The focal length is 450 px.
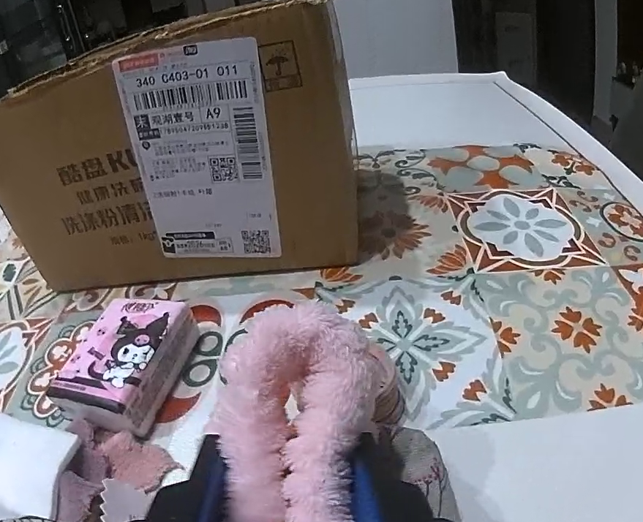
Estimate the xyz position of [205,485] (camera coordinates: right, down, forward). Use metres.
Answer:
(-0.024, 0.047, 0.085)

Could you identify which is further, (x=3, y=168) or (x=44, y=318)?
(x=44, y=318)

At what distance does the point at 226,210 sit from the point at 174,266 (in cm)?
5.8

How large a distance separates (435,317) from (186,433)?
0.430 ft

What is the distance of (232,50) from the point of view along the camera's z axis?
0.186 m

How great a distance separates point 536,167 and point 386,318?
21.8 centimetres

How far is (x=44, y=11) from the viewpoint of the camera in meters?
1.302

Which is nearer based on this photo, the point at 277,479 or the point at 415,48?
the point at 277,479

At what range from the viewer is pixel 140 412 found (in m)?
0.177

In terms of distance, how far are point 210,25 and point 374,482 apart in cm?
18.9

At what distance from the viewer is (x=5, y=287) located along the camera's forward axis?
12.77 inches

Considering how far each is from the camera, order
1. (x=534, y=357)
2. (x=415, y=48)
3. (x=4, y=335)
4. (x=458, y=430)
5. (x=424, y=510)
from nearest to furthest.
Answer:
(x=424, y=510) → (x=458, y=430) → (x=534, y=357) → (x=4, y=335) → (x=415, y=48)

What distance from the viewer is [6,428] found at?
0.546 feet

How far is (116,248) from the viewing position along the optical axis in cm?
26.2

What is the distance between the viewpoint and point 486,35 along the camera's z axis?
304.3 centimetres

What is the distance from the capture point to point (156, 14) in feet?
10.405

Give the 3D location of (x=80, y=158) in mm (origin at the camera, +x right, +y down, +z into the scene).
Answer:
(-132, -62, 223)
